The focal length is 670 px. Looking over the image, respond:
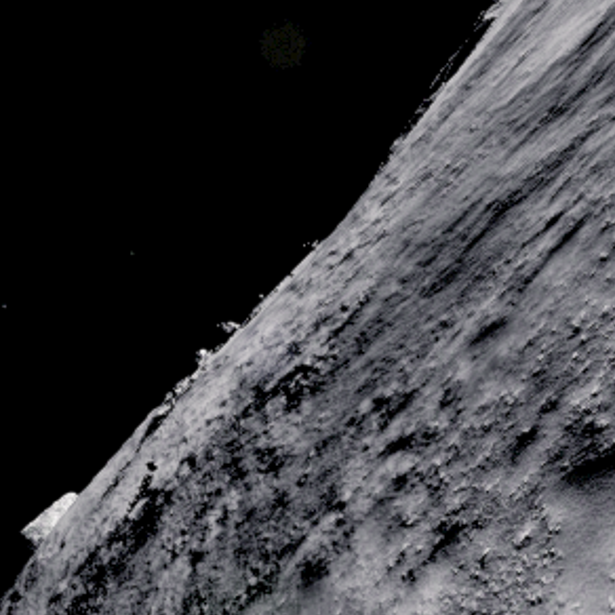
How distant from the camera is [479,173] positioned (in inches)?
645

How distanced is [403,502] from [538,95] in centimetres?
1136

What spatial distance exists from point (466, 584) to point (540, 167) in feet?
26.5

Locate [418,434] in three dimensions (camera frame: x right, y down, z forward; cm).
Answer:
(151, 165, 994)

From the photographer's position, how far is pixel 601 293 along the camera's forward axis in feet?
22.9

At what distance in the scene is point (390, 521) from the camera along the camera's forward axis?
897 centimetres

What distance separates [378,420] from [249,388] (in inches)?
552

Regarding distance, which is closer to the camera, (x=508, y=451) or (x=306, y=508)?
(x=508, y=451)

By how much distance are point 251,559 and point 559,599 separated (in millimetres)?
9264

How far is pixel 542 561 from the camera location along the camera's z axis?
564 centimetres

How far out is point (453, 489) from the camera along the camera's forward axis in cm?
785

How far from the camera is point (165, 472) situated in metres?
31.8

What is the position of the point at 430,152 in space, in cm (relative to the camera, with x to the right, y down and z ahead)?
(457, -586, 2458)

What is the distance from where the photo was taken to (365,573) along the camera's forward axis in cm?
869

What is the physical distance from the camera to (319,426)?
15081mm

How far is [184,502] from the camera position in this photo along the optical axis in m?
22.7

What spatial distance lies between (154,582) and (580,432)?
15.8 meters

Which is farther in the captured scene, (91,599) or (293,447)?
(91,599)

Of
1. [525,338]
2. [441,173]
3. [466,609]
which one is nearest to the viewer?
[466,609]

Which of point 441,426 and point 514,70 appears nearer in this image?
point 441,426

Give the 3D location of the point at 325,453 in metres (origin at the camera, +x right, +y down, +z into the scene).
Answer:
(0.31, 2.61, 13.60)

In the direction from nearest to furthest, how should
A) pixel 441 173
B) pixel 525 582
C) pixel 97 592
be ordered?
1. pixel 525 582
2. pixel 441 173
3. pixel 97 592

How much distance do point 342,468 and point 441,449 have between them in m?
3.74
